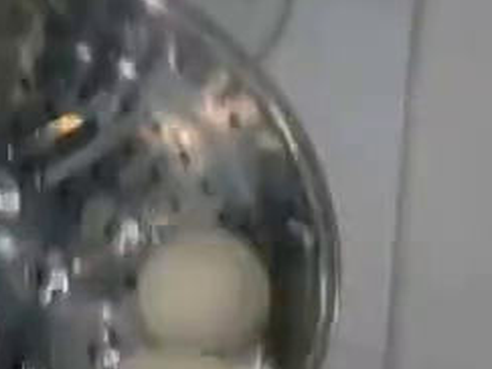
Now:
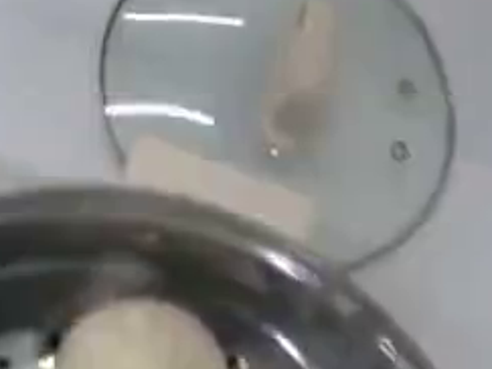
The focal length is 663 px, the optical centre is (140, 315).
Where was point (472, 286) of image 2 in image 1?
[323, 95]
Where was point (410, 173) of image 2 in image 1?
[257, 2]
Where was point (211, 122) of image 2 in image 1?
out of view
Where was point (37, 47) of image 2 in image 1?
out of view
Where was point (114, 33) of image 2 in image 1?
out of view
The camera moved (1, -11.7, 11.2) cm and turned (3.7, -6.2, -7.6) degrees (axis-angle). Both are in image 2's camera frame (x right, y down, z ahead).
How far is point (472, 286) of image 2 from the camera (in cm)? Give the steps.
In image 1: (323, 95)
Lens distortion: small
Corrected for the turn = (323, 95) rotated by (-3.7, 6.2, 7.6) degrees = (424, 165)
Disparity in y = 165 - 286 = -121 px
Pixels from centre = 165 - 315 = -150 px
Depth = (focal length · move down - pixels from centre · move ahead) / disparity = (663 · (-11.7) - (-150) · 11.2) / (-121) = (-7757.1 - (-1680)) / (-121) = -6077.1 / (-121) = 50.2 cm
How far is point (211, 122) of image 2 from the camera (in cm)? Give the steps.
In image 1: out of view, so can't triangulate
Depth ≈ 50.0 cm
